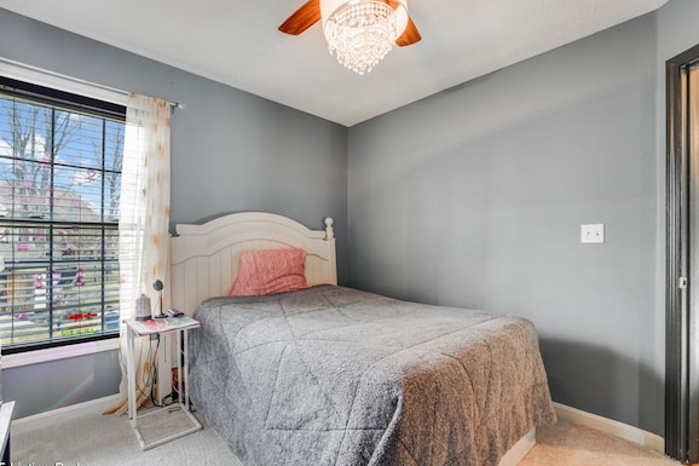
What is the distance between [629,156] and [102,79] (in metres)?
3.35

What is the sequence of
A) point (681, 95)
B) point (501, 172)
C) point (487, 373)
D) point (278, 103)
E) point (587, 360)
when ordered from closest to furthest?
point (487, 373), point (681, 95), point (587, 360), point (501, 172), point (278, 103)

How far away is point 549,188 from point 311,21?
183 cm

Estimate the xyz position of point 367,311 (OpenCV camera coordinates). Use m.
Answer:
(0.11, 0.52, 2.21)

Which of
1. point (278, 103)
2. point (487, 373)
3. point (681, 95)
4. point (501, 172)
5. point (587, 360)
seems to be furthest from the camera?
point (278, 103)

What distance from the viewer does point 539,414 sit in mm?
1822

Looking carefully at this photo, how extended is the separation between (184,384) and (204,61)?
2343mm

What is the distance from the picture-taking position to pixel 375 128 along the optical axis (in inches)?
140

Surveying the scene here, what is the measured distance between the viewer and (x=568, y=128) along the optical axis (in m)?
2.22

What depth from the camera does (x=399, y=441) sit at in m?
1.02

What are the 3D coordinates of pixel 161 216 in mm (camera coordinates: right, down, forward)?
(-1320, -119, 2356)

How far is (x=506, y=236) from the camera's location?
2.50 metres

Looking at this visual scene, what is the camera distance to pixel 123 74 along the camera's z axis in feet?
7.62

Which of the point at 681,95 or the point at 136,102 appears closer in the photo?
the point at 681,95

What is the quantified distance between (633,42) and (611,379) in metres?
2.01

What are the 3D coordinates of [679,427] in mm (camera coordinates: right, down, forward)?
(1704, 1007, 1750)

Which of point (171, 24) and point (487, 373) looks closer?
point (487, 373)

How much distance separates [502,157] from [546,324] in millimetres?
1230

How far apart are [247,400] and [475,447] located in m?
1.04

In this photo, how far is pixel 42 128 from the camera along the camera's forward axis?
2.07 metres

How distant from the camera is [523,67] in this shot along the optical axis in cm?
244

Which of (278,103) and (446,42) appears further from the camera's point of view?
(278,103)

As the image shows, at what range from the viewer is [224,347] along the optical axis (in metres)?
1.89
